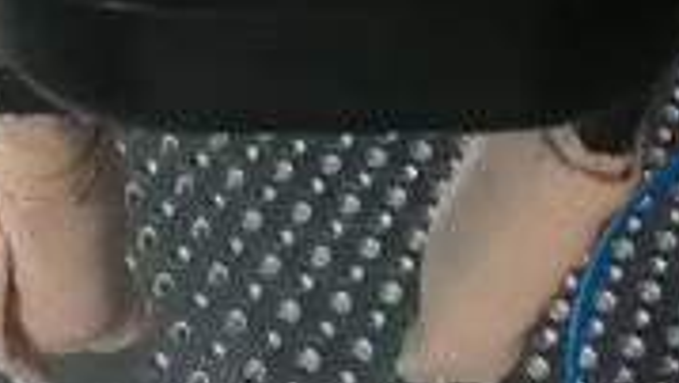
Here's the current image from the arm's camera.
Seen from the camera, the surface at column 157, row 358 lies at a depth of 38 cm.
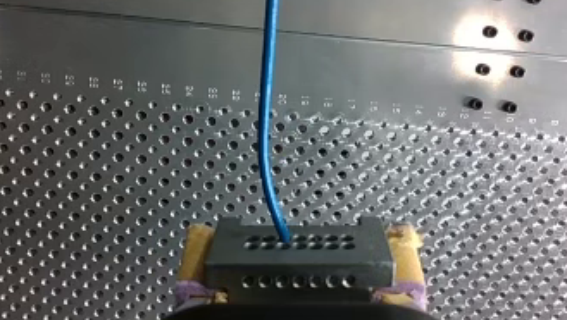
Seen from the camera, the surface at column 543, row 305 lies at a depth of 47 cm.
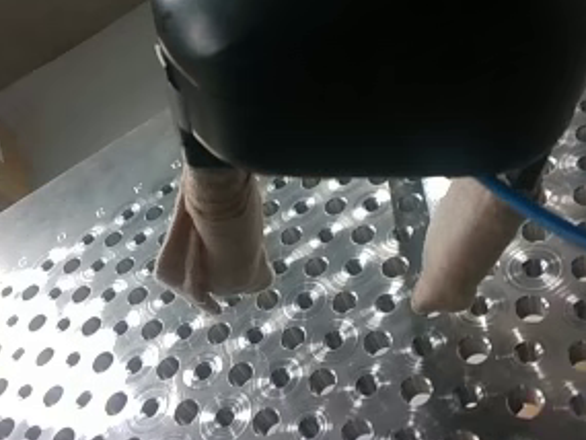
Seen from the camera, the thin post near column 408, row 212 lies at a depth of 22 cm.
